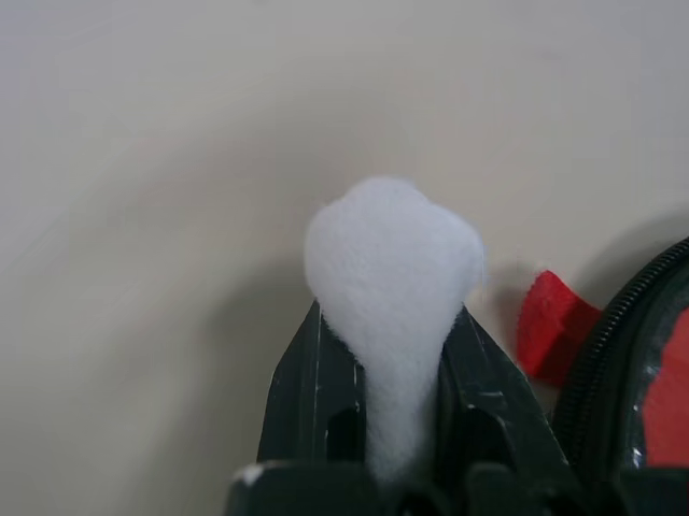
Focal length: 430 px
- shallower of the point at <234, 298> and the point at <451, 287>: point at <451, 287>
- camera depth of the small soft white ball at pixel <392, 270> (millimeters): 69
- the point at <451, 452> distance to camera (millimeters): 62
